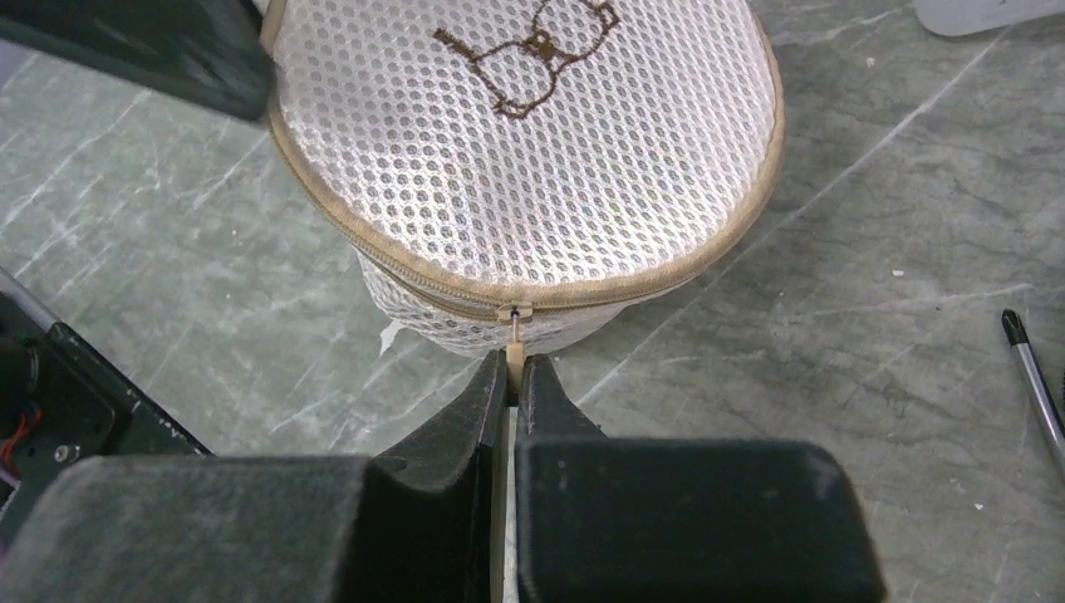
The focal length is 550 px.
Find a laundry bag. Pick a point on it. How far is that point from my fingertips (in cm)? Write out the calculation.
Where the fingertips would meet: pixel (521, 367), depth ≈ 14.9 cm
Laundry bag: pixel (530, 143), depth ≈ 15.3 cm
Forward = object depth - fingertip depth = 15.3 - 14.9 = 0.4 cm
Right of the fingertips ≈ 0.2 cm
Down from the fingertips ≈ -6.2 cm
Total distance = √(forward² + right² + down²) = √(0.4² + 0.2² + (-6.2)²) = 6.2 cm
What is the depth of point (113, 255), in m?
0.392
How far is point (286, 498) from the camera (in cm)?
3.2
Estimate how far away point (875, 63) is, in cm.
26.2
